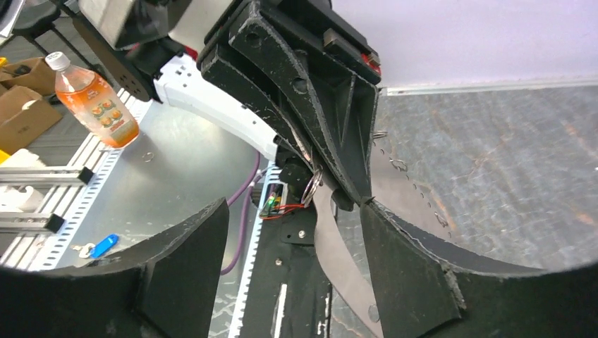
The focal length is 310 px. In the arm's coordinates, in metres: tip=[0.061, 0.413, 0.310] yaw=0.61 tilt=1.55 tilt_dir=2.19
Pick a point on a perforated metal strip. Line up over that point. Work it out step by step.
Perforated metal strip: pixel (252, 249)
Spot straight below the gripper: (336, 326)
Gap right in the picture ≈ -0.119 m
Gap up in the picture ≈ 0.109 m
Picture right, in the arm's axes = (cos(yaw), sin(yaw)) = (cos(0.61), sin(0.61)) = (0.820, 0.573)
Picture up, in the arm's axes = (-sin(yaw), cos(yaw)) = (-0.573, 0.820)
Move = gap right × picture right + gap up × picture up = -0.119 × (0.820, 0.573) + 0.109 × (-0.573, 0.820) = (-0.160, 0.021) m
Target = tip + move = (0.061, 0.413) + (-0.160, 0.021) = (-0.099, 0.434) m
Distance to move = √((-0.160)² + 0.021²) = 0.161 m
Already lined up (within 0.02 m)? 0.161 ≥ 0.02, so no
